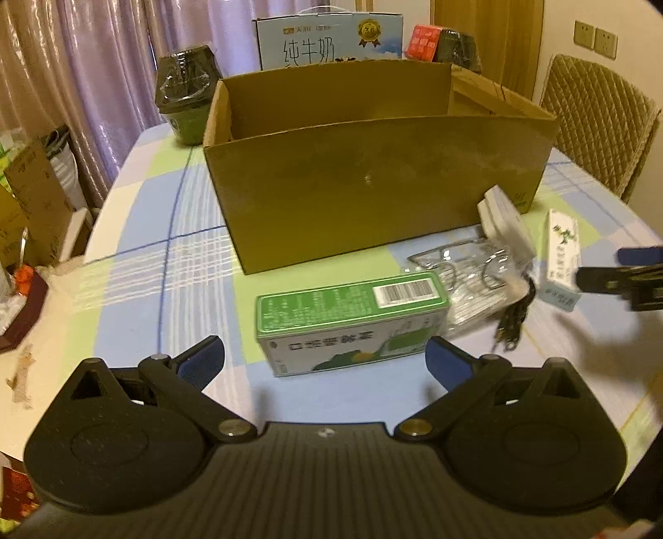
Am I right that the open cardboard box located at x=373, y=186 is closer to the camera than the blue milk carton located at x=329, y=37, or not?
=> Yes.
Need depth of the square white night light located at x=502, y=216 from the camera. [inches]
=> The square white night light located at x=502, y=216 sits about 9.2 in away.
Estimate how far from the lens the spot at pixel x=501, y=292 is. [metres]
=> 0.212 m, roughly.
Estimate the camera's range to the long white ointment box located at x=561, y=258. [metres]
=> About 0.228 m.
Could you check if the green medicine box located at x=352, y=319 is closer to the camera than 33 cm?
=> Yes.
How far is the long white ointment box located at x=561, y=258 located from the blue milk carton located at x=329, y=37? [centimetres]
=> It's about 49.5 cm.
